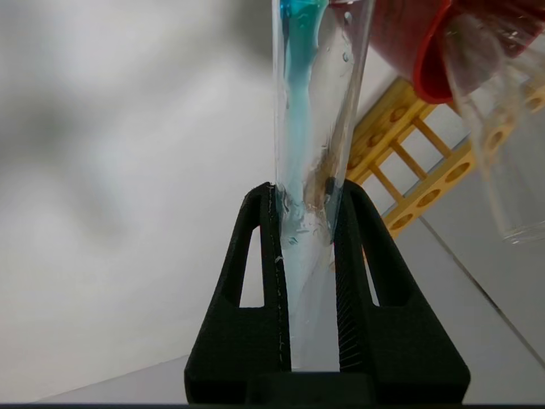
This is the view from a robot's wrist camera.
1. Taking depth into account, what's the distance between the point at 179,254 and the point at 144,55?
Approximately 21.5 cm.
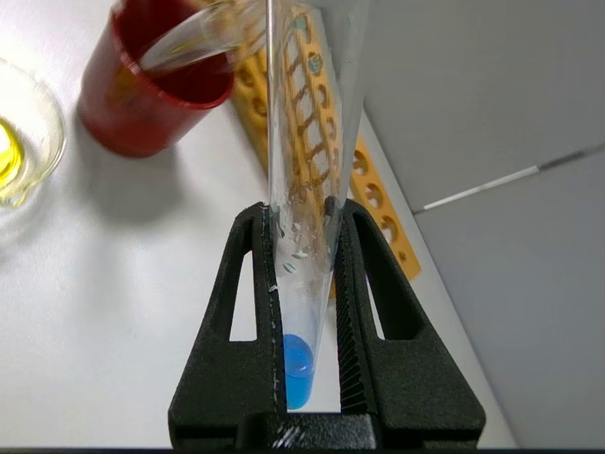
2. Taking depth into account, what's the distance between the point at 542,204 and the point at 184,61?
Approximately 39.7 cm.
